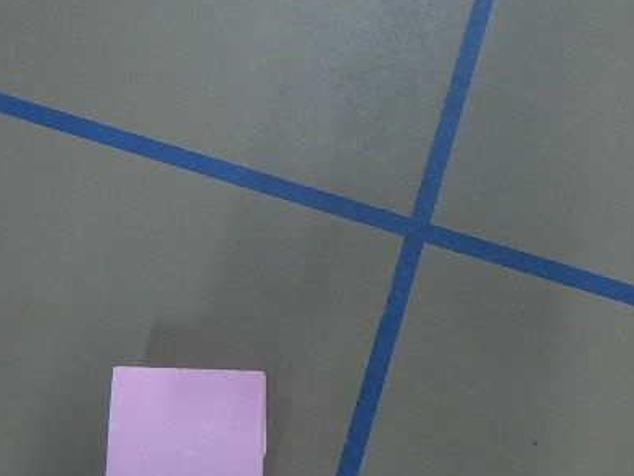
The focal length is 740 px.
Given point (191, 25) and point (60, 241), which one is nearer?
point (60, 241)

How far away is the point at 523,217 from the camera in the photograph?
0.38 m

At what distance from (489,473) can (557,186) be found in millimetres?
149

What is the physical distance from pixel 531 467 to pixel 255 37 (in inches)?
10.15

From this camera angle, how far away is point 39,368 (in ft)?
1.16

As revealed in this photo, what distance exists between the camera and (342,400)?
14.08 inches

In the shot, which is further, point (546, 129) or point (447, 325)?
point (546, 129)

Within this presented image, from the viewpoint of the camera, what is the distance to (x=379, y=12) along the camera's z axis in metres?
0.40

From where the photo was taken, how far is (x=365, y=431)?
355 millimetres

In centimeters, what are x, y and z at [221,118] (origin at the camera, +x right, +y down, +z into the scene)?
(-4.9, -6.2, 38.6)

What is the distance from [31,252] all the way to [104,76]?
0.10 metres

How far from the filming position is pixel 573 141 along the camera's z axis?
0.39 meters

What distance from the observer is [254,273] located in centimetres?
36.9

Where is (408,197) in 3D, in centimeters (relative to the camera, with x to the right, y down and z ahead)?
(4.7, -2.1, 38.2)

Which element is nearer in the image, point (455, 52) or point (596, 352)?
point (596, 352)

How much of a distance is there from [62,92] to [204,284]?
12.6cm

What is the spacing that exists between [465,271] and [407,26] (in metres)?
0.14

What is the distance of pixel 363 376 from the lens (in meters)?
0.36

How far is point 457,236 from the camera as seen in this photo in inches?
14.91

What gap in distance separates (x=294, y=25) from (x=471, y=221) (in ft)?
0.46

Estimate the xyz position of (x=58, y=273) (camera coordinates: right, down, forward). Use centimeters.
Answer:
(-12.7, 1.7, 36.3)
